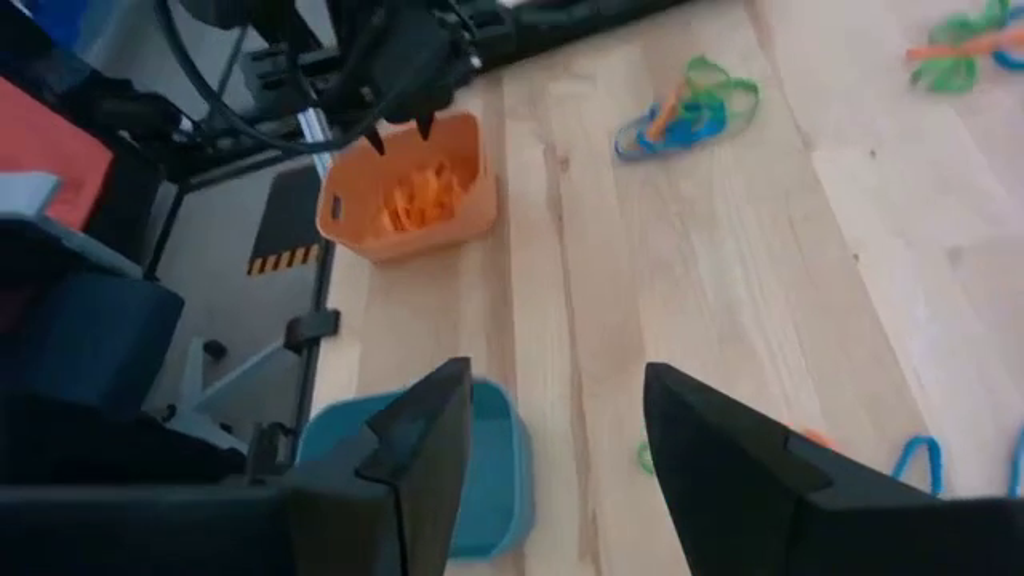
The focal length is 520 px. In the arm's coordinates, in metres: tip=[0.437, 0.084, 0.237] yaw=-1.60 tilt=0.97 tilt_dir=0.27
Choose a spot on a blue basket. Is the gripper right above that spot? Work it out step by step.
Blue basket: at (496, 511)
Spot straight below the gripper: (696, 520)
Offset right in the picture ≈ -0.122 m
Offset up in the picture ≈ 0.011 m
Picture right, in the arm's axes = (cos(yaw), sin(yaw)) = (cos(-1.60), sin(-1.60)) = (-0.029, -1.000)
Picture up, in the arm's axes = (-sin(yaw), cos(yaw)) = (1.000, -0.029)
Move = offset right * picture right + offset up * picture up = -0.122 * (-0.029, -1.000) + 0.011 * (1.000, -0.029) = (0.015, 0.122) m
New position = tip + move = (0.437, 0.084) + (0.015, 0.122) = (0.452, 0.206) m
Length of the move = sqrt(0.015^2 + 0.122^2) = 0.123 m
Lined up (within 0.02 m)? 0.123 >= 0.02, so no
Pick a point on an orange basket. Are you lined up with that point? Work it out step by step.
Orange basket: at (364, 176)
Spot straight below the gripper: (696, 520)
Offset right in the picture ≈ -0.242 m
Offset up in the picture ≈ 0.307 m
Picture right, in the arm's axes = (cos(yaw), sin(yaw)) = (cos(-1.60), sin(-1.60)) = (-0.029, -1.000)
Picture up, in the arm's axes = (-sin(yaw), cos(yaw)) = (1.000, -0.029)
Move = offset right * picture right + offset up * picture up = -0.242 * (-0.029, -1.000) + 0.307 * (1.000, -0.029) = (0.314, 0.233) m
New position = tip + move = (0.437, 0.084) + (0.314, 0.233) = (0.751, 0.317) m
Length of the move = sqrt(0.314^2 + 0.233^2) = 0.391 m
Lined up (within 0.02 m)? 0.391 >= 0.02, so no
